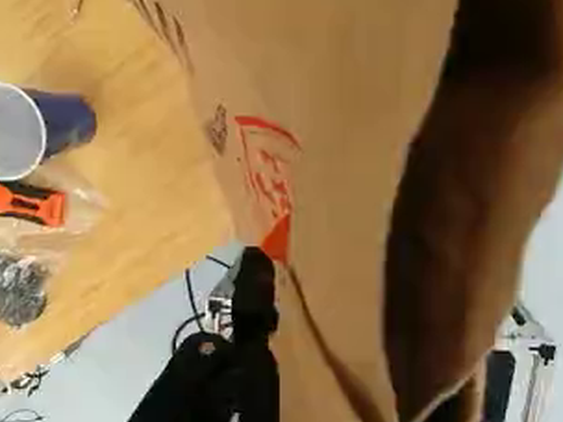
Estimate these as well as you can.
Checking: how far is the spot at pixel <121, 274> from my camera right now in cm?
60.2 cm
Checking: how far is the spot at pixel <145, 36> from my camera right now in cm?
50.4 cm
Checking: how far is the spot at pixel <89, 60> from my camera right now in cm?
52.6 cm
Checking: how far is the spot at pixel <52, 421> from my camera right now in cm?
164.7 cm
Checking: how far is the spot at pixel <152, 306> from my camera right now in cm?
143.9 cm
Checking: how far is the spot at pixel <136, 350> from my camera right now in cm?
149.9 cm
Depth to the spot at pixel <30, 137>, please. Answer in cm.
51.0 cm
